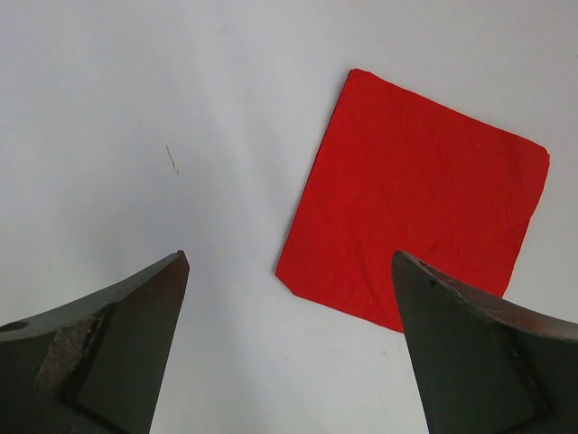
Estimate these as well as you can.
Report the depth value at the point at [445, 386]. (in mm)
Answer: 99 mm
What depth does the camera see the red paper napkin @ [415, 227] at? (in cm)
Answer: 30.5 cm
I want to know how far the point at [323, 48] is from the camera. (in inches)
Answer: 11.8 in
